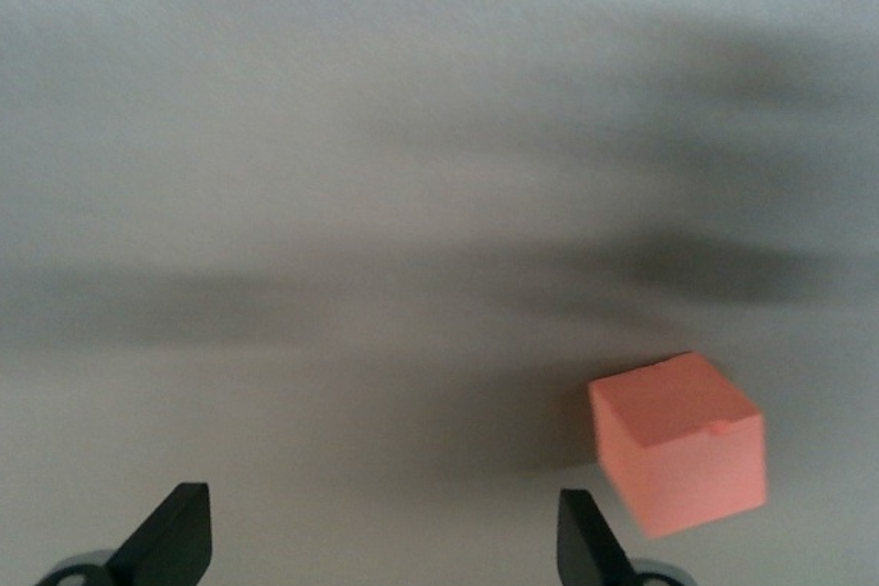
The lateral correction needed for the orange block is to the right.
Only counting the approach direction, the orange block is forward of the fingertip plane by 100 millimetres.
